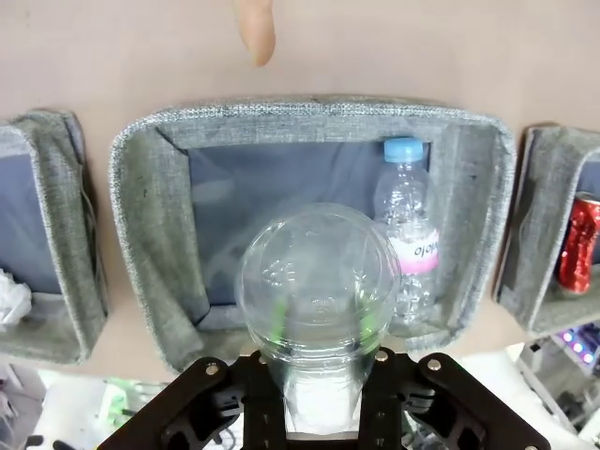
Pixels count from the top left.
The depth of pixel (120, 317) is 0.323 m.
The estimated depth of pixel (216, 293) from the camera is 0.318 m.
Pixel (207, 188) has a depth from the camera of 0.277 m.
Taking pixel (322, 75) as the reference, pixel (574, 409) is farther away by 1.898 m.
Pixel (50, 391) appears at a camera distance of 0.448 m.
From the viewpoint of this photo, pixel (423, 202) is 0.268 m away.
Measured point to point, pixel (50, 391) and pixel (207, 188) are 0.535 m apart.
